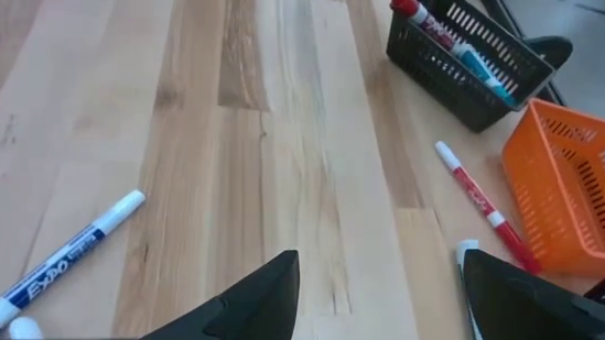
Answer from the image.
<question>Suppose the blue cap near 69,259 was the goal and the gripper had been traveling to the right as the camera sees it. Has it overshot or stopped short?</question>
<answer>overshot</answer>
<question>If you were moving the black lattice bin near 467,50 instead, would you move it left or right, as the camera sees it, to put it dead centre?</question>
<answer>left</answer>
